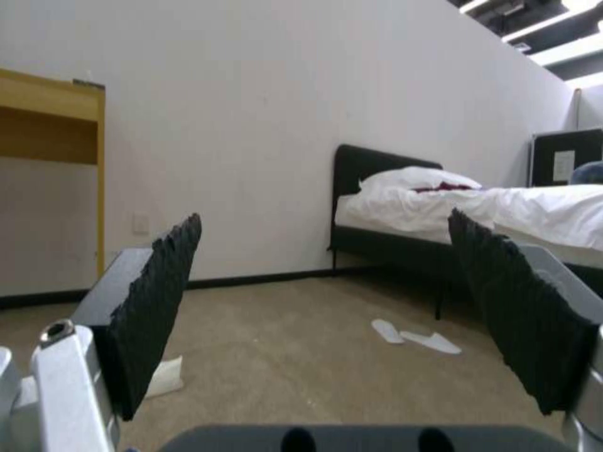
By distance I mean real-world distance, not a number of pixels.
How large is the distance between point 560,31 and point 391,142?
236.23 inches

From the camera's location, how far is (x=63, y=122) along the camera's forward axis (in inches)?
54.24

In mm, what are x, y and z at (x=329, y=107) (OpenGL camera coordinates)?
(226, 730, -2503)

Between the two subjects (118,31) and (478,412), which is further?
(118,31)

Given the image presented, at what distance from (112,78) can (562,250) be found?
229.5 cm

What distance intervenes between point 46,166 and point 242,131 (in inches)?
43.77

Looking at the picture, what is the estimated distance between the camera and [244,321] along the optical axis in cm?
157.1

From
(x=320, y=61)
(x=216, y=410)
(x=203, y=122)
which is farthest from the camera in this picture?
(x=320, y=61)

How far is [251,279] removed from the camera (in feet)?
7.219

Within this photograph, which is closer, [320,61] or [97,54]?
[97,54]

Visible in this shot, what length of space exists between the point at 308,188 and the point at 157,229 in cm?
112.4

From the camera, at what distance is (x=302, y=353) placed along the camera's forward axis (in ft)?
4.169

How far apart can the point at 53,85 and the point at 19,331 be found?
2.626 feet

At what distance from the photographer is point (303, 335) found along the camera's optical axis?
4.738 ft

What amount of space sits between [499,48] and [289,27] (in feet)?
9.446

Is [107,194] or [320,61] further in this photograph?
[320,61]

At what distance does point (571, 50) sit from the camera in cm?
598.0

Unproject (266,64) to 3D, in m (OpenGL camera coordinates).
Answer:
(-0.257, 0.874, -2.203)

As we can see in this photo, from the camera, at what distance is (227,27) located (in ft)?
6.706

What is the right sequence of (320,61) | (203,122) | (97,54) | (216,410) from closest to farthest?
(216,410), (97,54), (203,122), (320,61)

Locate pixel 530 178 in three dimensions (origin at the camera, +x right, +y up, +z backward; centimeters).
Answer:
(316.2, 49.4, -421.3)

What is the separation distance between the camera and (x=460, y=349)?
1348 mm

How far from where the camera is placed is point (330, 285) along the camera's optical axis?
91.48 inches
